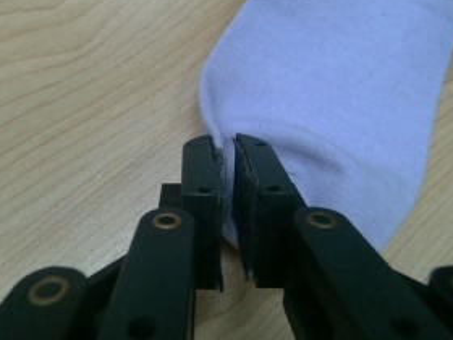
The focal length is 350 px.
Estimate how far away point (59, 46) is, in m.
0.135
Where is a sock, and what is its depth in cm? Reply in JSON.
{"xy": [327, 65], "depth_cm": 12.1}
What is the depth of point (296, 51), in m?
0.124
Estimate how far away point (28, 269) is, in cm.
10.0
